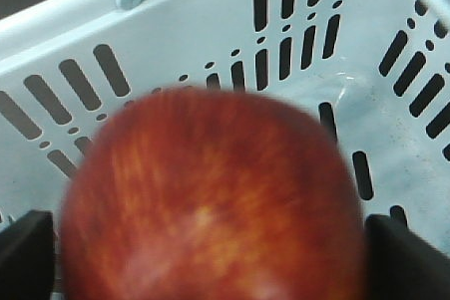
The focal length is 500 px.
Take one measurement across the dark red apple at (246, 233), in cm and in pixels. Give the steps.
Physical size ≈ 6.4 cm
Opposite edges: (60, 233), (363, 233)
Size in pixels = 363 − 60 = 303 px
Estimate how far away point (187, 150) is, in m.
0.101
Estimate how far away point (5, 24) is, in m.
0.196
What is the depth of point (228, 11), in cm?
22.8
